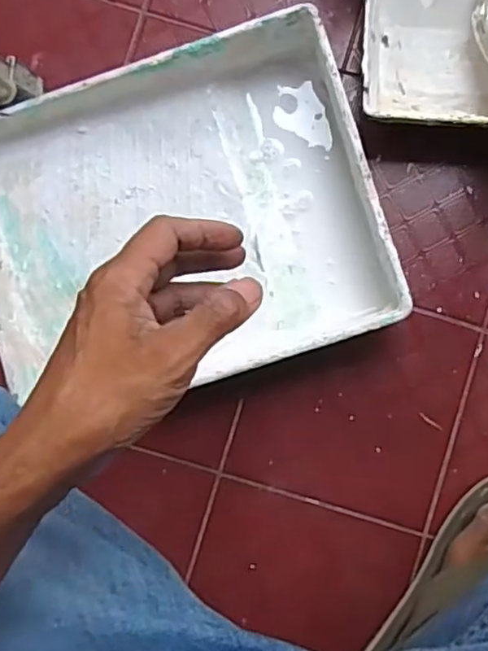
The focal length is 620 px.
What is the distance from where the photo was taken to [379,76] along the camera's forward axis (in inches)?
22.78

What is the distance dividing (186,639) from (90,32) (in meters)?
0.536

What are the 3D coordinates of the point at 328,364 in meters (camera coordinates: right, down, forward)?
(0.082, 0.037, 0.592)

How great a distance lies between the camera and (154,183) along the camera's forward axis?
0.590m

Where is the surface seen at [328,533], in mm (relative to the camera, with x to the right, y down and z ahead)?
(83, 196, 599)

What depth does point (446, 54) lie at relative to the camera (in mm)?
567

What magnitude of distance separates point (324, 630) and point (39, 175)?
0.499 meters

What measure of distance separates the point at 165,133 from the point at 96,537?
1.191ft

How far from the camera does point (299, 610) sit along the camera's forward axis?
0.597 metres

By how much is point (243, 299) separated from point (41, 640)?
21.3cm

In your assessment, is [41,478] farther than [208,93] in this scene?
No

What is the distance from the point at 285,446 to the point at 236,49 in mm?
363

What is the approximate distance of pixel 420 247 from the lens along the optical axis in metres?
0.580

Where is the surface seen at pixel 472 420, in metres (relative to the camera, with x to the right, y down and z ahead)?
(0.218, 0.090, 0.574)

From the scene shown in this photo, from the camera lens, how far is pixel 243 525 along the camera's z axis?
0.609m

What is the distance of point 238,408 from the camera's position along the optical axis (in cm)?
60.5

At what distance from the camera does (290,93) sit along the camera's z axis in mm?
576

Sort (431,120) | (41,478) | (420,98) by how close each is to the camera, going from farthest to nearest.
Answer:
(420,98) > (431,120) > (41,478)

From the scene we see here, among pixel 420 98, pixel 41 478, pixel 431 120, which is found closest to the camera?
pixel 41 478

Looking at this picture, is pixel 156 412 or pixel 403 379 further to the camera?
pixel 403 379

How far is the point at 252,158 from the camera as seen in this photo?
582 mm

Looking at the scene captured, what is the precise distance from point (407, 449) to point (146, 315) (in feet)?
1.251

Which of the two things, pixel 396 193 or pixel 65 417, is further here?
pixel 396 193
